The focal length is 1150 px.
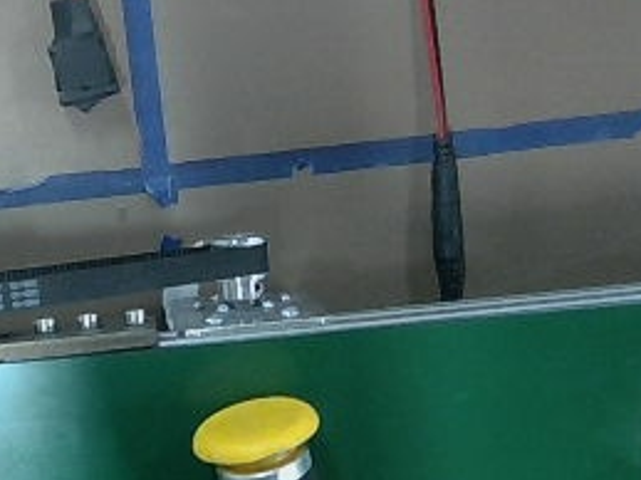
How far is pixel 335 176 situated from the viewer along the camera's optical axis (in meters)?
0.43

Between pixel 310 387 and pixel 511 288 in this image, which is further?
pixel 511 288

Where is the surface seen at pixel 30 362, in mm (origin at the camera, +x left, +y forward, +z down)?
(90, 349, 38)

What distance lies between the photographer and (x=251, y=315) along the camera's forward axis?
1.240 feet

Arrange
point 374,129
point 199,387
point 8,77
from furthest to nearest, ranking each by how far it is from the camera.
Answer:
point 374,129
point 8,77
point 199,387

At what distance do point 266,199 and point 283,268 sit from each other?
27 millimetres

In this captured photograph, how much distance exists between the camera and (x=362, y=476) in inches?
14.61

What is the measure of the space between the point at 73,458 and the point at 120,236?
9.7cm

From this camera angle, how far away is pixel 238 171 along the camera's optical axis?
42.5 cm

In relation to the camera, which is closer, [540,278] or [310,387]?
[310,387]

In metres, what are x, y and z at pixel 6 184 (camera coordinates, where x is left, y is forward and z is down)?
(0.114, 0.410, -0.021)

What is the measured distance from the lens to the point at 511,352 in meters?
0.38

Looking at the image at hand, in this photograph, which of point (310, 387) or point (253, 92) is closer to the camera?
point (310, 387)

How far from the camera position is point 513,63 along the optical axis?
1.439 ft

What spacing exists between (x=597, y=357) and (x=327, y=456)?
0.09 m

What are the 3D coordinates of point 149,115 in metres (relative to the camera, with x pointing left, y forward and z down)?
(0.062, 0.416, -0.046)

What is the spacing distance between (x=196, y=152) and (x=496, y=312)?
0.12 m

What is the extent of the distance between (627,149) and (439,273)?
0.08 meters

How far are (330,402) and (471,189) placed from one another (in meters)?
0.12

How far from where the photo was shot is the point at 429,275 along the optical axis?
1.451 ft

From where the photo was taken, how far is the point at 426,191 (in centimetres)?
43.9

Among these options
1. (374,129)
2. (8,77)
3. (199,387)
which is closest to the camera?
(199,387)

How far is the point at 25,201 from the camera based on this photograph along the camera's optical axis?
16.22 inches
